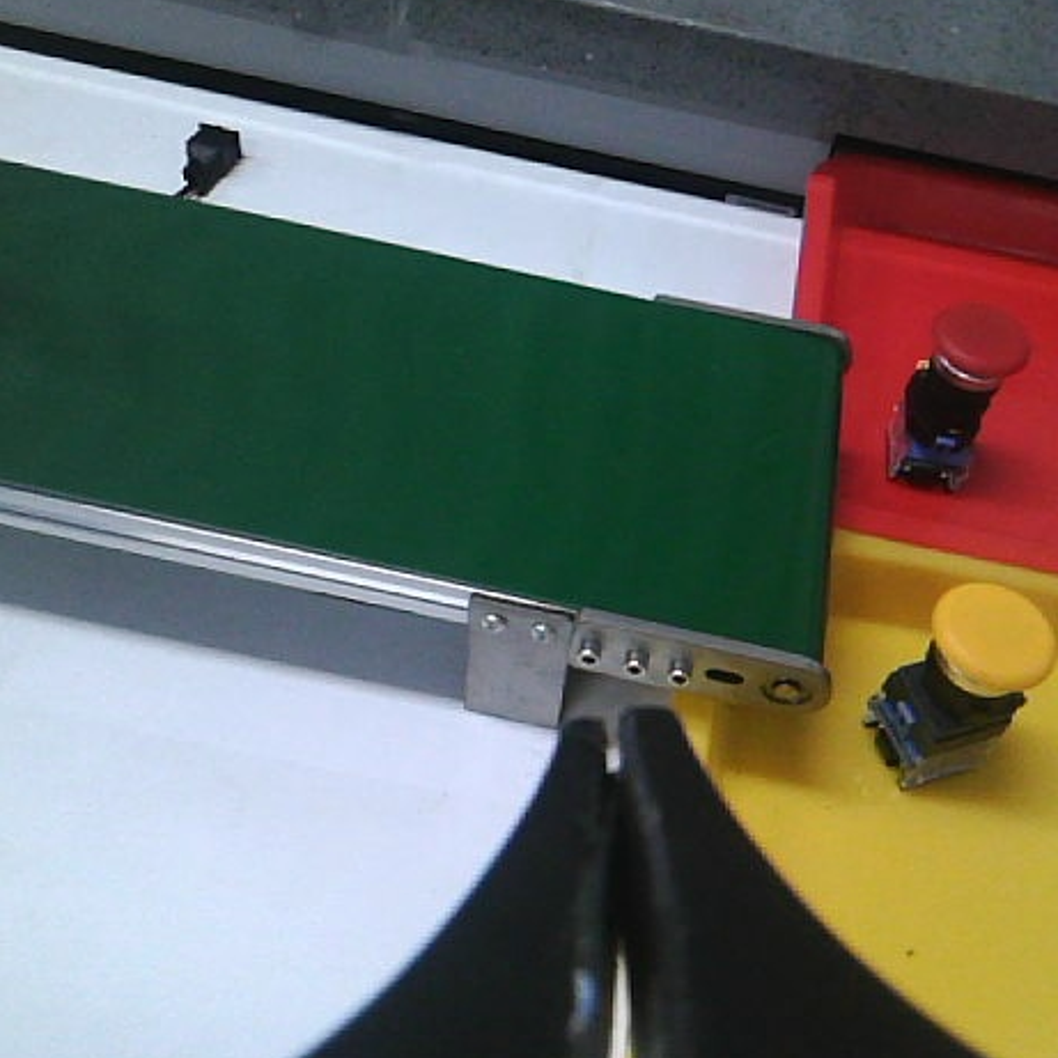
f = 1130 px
If I tell someone to run a cable straight from the camera to one object, which needs less cable, the yellow button near <994, 636> or the black plug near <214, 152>?
(A) the yellow button
(B) the black plug
Answer:
(A)
In the horizontal range covered by the yellow button near <994, 636> and the black plug, is the yellow button near <994, 636> at the right or left end?
(A) right
(B) left
Answer:
(A)
If the image were flipped horizontally, which would be further left, the yellow button near <994, 636> or the black plug?
(A) the black plug
(B) the yellow button
Answer:
(B)
If they were exactly equal in size, which would fill less of the frame: the yellow button near <994, 636> or the black plug?
(A) the black plug
(B) the yellow button
Answer:
(A)
Working up from the photo's lower edge, would the black plug be met sooner than the yellow button near <994, 636>?
(A) yes
(B) no
Answer:
(B)
